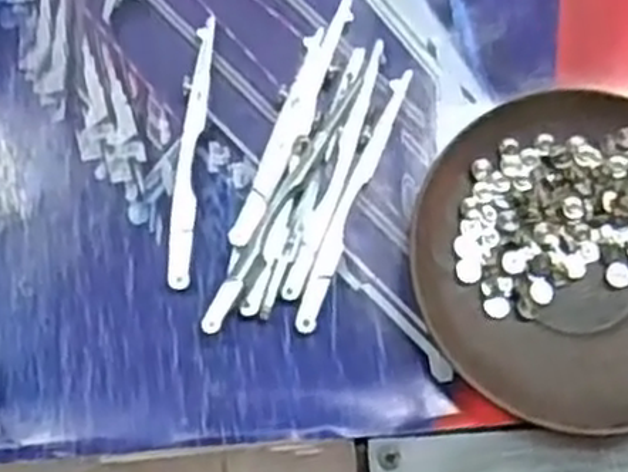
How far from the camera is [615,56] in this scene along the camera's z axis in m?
0.356

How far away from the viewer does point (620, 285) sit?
0.325 metres

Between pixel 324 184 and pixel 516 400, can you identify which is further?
pixel 324 184

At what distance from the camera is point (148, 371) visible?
0.325 metres

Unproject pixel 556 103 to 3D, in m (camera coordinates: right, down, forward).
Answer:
(0.087, -0.048, 0.338)

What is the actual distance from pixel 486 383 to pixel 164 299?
114mm

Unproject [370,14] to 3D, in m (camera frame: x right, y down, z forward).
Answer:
(0.021, -0.084, 0.359)

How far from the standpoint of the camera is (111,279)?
0.335 meters

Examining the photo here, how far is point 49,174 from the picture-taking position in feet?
1.135

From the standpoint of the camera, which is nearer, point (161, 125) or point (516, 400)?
point (516, 400)

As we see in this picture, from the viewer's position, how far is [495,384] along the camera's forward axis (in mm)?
309

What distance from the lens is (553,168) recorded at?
1.091 ft

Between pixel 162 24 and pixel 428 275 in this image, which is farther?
pixel 162 24

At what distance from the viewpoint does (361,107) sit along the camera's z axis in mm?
346

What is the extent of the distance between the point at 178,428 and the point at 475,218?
0.123 m

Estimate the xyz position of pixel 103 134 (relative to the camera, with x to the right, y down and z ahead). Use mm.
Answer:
(-77, -37, 349)

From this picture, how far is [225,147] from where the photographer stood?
34.7cm

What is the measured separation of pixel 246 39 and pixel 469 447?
0.169 m

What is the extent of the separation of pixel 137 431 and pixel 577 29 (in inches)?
8.61

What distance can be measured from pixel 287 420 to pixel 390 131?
0.359 feet

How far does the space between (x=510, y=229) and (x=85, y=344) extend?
15.1cm
